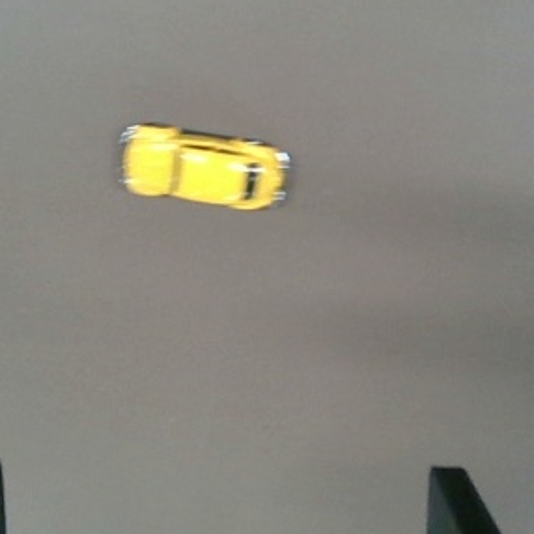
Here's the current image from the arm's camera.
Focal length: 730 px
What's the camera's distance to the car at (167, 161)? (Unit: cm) 47.6cm or so.
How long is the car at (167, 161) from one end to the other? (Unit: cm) 11.1cm, roughly.
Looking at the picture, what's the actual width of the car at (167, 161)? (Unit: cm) That'd be about 4.7cm.
